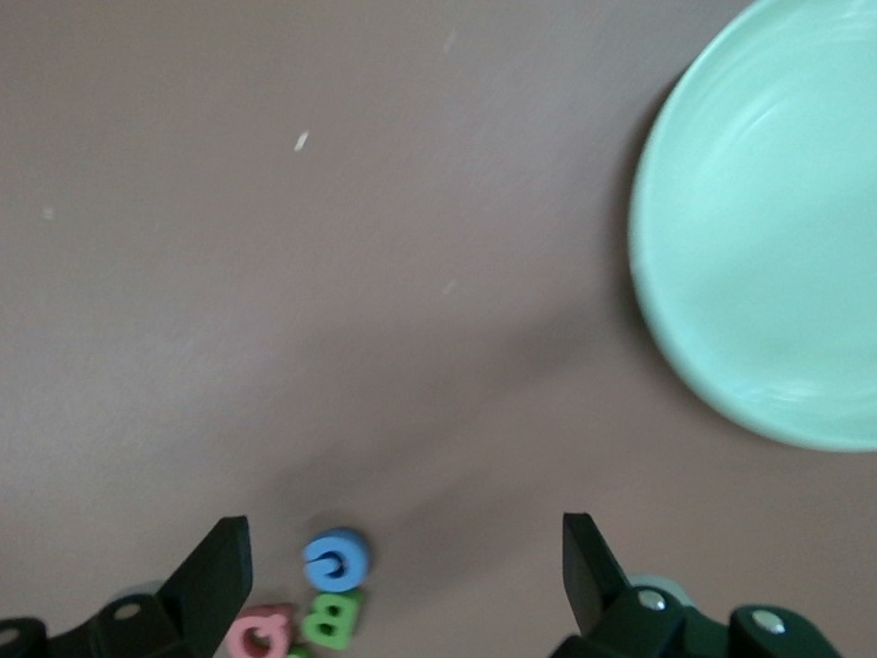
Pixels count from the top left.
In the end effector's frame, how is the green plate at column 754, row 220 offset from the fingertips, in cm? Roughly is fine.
right by 15 centimeters; up by 10 centimeters; forward by 9 centimeters
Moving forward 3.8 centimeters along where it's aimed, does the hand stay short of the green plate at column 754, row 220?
yes
